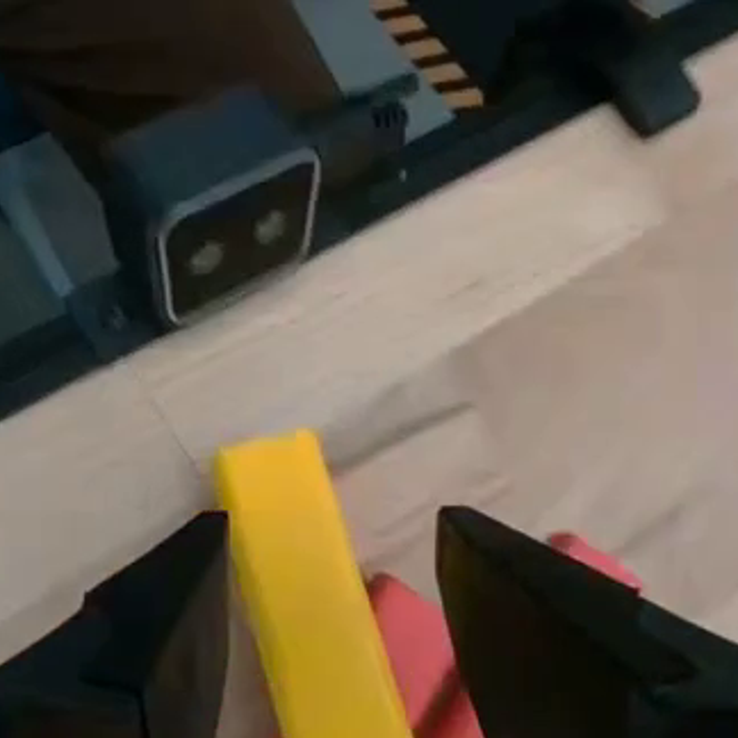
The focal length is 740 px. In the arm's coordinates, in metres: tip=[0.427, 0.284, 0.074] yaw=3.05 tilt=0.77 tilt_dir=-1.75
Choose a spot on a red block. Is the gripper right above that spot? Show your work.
Red block: at (438, 675)
Spot straight below the gripper: (298, 587)
Error right in the image ~ 0.032 m
Error up in the image ~ -0.015 m
Image right, in the arm's axes = (cos(yaw), sin(yaw)) = (cos(3.05), sin(3.05)) = (-0.996, 0.091)
Image up, in the arm's axes = (-sin(yaw), cos(yaw)) = (-0.091, -0.996)
Move = error right * image right + error up * image up = 0.032 * (-0.996, 0.091) + (-0.015) * (-0.091, -0.996) = (-0.031, 0.018) m
New position = tip + move = (0.427, 0.284) + (-0.031, 0.018) = (0.396, 0.302) m
Length of the move = sqrt((-0.031)**2 + 0.018**2) = 0.036 m
Lined up (within 0.02 m)? 0.036 >= 0.02, so no
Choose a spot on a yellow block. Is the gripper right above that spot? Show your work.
Yellow block: at (310, 613)
Spot straight below the gripper: (298, 587)
Error right in the image ~ 0.002 m
Error up in the image ~ -0.005 m
Image right, in the arm's axes = (cos(yaw), sin(yaw)) = (cos(3.05), sin(3.05)) = (-0.996, 0.091)
Image up, in the arm's axes = (-sin(yaw), cos(yaw)) = (-0.091, -0.996)
Move = error right * image right + error up * image up = 0.002 * (-0.996, 0.091) + (-0.005) * (-0.091, -0.996) = (-0.002, 0.005) m
New position = tip + move = (0.427, 0.284) + (-0.002, 0.005) = (0.425, 0.289) m
Length of the move = sqrt((-0.002)**2 + 0.005**2) = 0.005 m
Lined up (within 0.02 m)? 0.005 < 0.02, so yes
